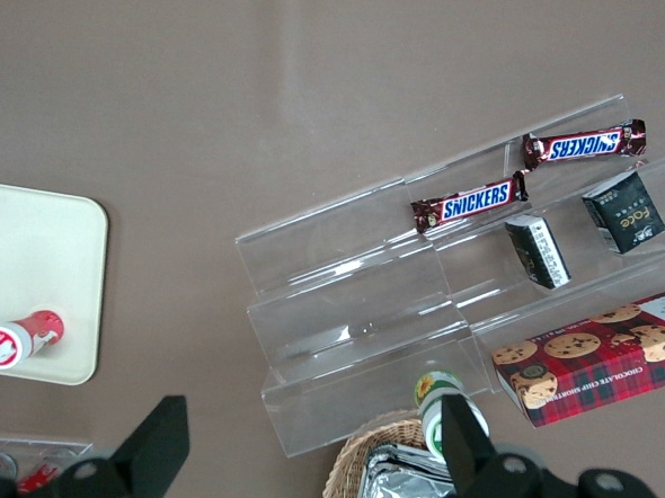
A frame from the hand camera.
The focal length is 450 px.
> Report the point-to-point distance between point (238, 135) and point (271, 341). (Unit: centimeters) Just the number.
27.0
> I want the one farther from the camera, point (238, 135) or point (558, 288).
point (238, 135)
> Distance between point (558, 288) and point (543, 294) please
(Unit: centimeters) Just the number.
7.4
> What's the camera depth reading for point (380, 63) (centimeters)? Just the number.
55.7
